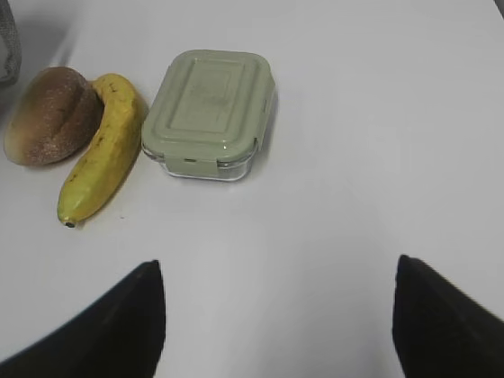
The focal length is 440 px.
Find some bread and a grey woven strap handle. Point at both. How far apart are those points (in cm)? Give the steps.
Bread: at (56, 121), depth ≈ 41.3 cm
Grey woven strap handle: at (4, 19), depth ≈ 42.1 cm
Difference across the image ≈ 11.2 cm
Depth difference = 42.1 - 41.3 = 0.8 cm
Straight-line distance = √(difference across the image² + depth difference²) = √(11.2² + 0.8²) = 11.2 cm
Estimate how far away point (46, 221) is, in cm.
40.8
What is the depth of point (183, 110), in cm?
40.2
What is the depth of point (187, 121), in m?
0.39
